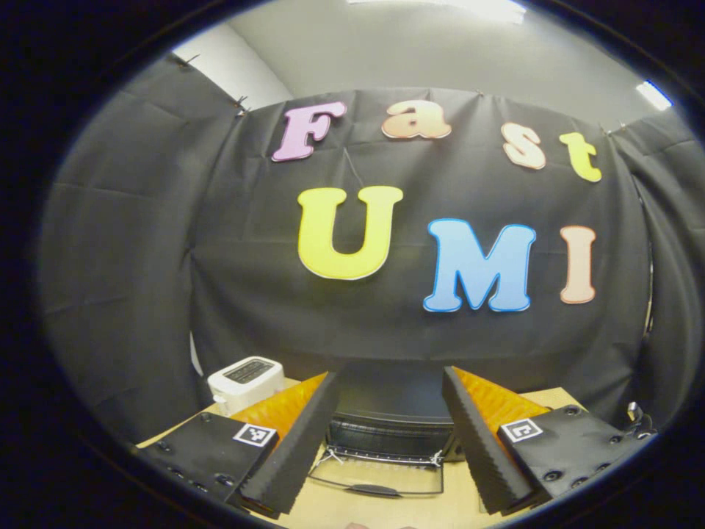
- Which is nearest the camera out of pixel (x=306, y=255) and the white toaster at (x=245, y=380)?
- The white toaster at (x=245, y=380)
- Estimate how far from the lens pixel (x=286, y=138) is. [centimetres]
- 83.0 centimetres
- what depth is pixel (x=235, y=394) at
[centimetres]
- 42.6 centimetres
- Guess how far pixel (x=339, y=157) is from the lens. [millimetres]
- 757 millimetres
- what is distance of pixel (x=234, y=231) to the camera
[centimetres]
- 84.7 centimetres
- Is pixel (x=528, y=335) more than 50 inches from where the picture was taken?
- No
